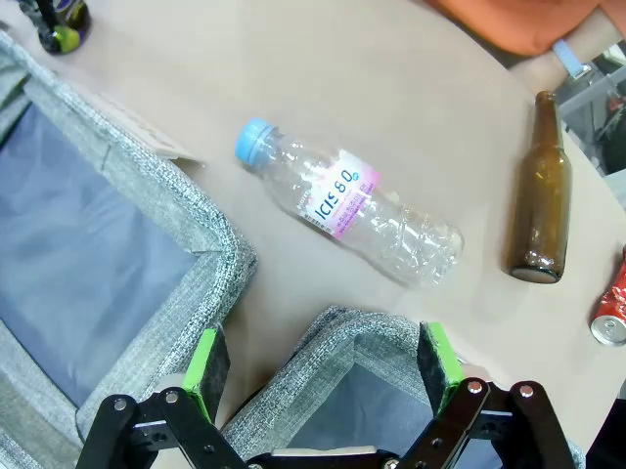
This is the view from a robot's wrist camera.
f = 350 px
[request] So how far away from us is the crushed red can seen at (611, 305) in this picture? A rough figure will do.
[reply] 0.28 meters.
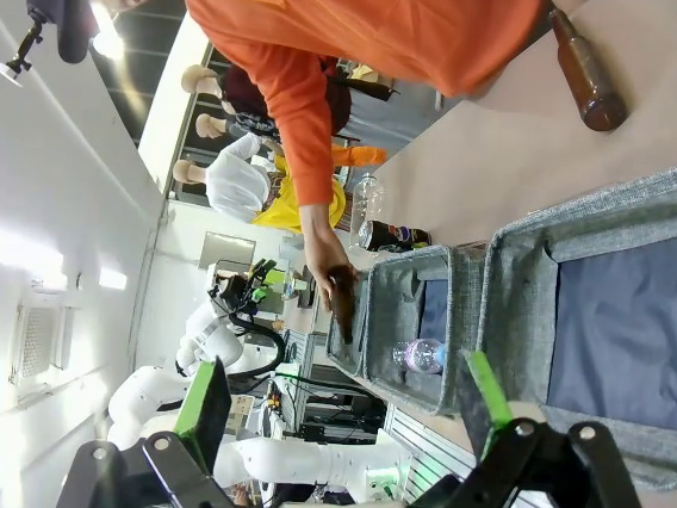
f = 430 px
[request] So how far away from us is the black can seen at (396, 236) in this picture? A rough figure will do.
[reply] 0.79 meters.
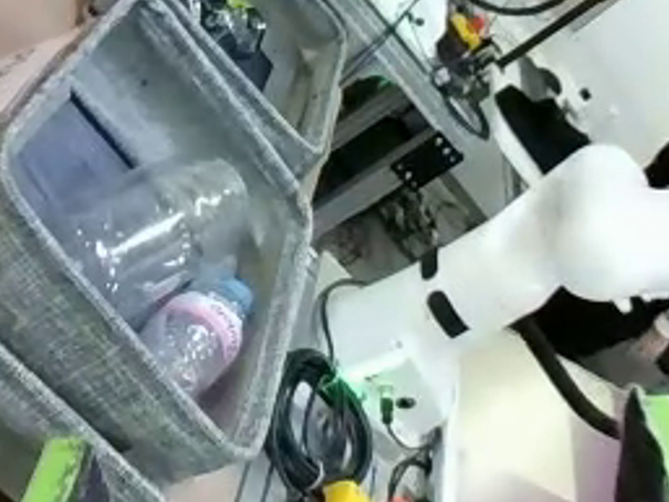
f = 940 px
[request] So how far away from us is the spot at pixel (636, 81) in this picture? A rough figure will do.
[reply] 3.30 meters.
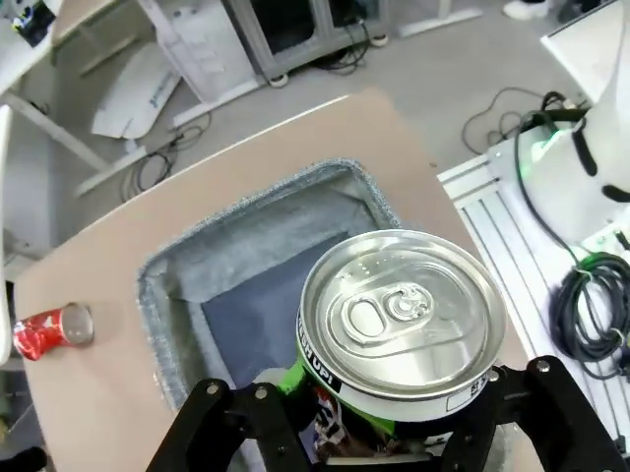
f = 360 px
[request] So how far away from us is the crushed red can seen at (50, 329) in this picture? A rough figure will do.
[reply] 0.33 meters.
